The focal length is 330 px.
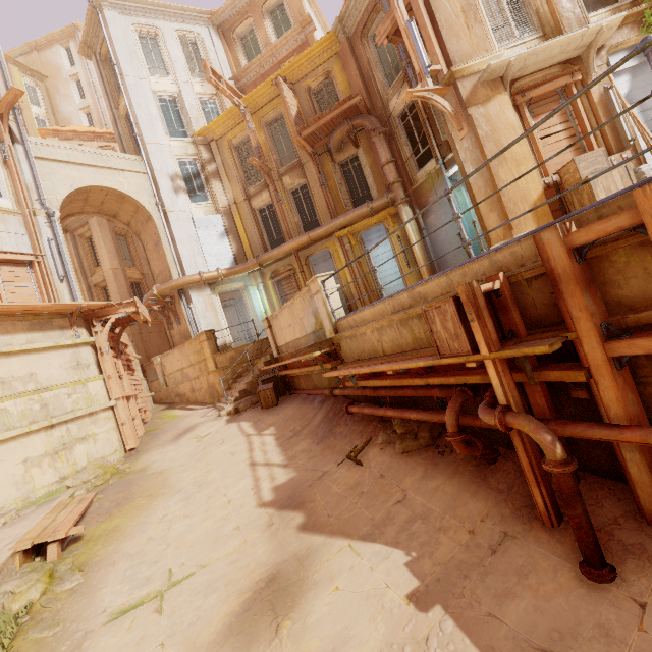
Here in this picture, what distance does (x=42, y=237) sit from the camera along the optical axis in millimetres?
12203

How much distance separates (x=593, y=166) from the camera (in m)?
6.93

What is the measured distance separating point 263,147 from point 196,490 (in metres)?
16.8

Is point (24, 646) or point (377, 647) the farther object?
point (24, 646)

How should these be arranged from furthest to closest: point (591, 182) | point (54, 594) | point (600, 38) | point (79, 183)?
1. point (79, 183)
2. point (600, 38)
3. point (591, 182)
4. point (54, 594)

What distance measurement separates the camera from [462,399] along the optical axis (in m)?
4.20

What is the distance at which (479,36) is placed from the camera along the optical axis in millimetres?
8000

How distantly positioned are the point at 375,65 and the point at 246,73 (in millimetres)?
9569

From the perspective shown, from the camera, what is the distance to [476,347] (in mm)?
3568

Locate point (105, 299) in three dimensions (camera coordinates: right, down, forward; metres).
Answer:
(-16.09, -1.97, 23.78)

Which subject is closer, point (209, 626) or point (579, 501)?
point (579, 501)

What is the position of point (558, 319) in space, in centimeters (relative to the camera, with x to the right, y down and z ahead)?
(239, -7, 334)

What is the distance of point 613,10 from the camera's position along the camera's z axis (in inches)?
317

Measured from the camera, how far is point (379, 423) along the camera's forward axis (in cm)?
627

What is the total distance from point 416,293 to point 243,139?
17439 millimetres

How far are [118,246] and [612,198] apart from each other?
94.0 ft

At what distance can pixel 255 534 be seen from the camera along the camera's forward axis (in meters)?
5.04

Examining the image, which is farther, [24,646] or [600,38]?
[600,38]

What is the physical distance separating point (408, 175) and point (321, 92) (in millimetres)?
6872

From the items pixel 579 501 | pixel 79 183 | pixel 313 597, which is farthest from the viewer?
pixel 79 183

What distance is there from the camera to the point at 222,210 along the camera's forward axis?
18.2 meters

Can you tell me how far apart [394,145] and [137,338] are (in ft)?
66.3

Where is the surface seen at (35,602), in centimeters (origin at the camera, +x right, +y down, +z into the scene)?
(-420, 399, 470)
